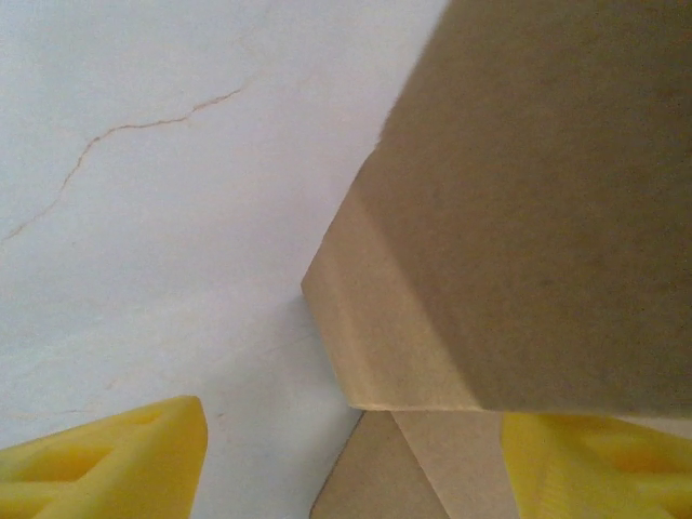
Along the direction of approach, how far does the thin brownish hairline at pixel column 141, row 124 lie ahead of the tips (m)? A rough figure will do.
0.13 metres
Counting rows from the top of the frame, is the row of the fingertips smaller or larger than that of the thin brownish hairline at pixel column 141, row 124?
Larger
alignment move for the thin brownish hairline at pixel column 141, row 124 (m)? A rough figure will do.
Left: 0.09 metres and up: 0.04 metres
